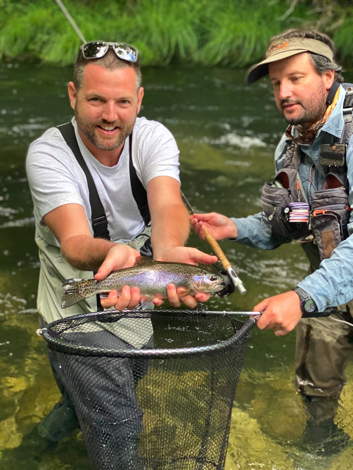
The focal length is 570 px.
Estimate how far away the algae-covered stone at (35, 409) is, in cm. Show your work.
Edges: (15, 422), (55, 382)
True size ≈ 35.6 cm
Size in pixels = √((55 - 15)² + (422 - 382)²) = 57 px
Depth = focal length · true size / size in pixels = 570 · 35.6 / 57 = 356.0 cm
